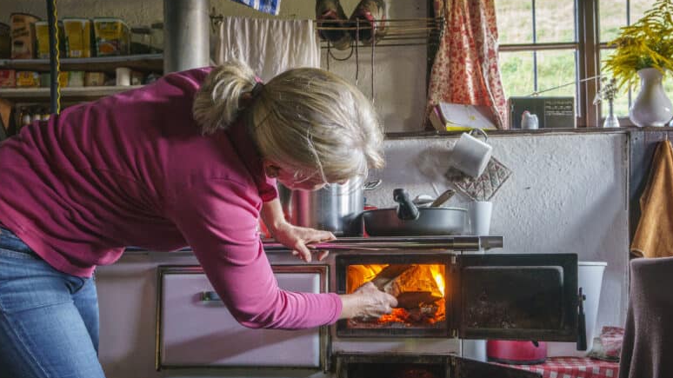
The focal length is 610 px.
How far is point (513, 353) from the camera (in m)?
2.227
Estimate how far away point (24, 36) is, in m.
3.066
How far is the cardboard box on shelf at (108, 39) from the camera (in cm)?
299.2
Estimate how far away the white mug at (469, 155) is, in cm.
259.6
